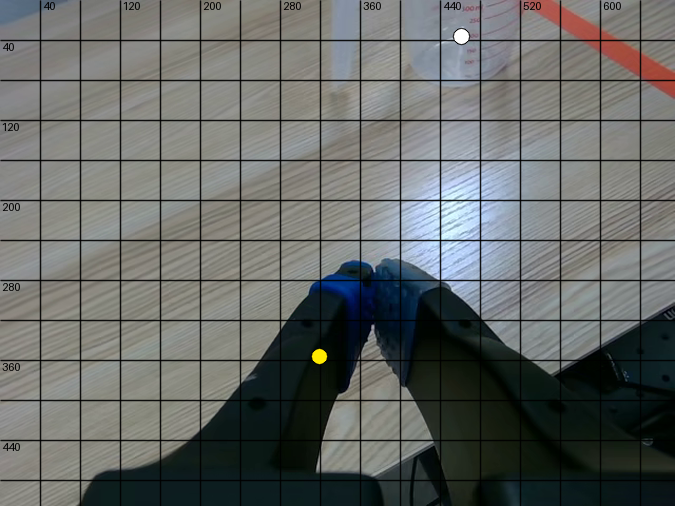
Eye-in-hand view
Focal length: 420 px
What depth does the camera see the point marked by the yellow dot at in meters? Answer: 0.083 m
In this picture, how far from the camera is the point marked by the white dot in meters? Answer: 0.261 m
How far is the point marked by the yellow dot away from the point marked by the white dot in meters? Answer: 0.254 m
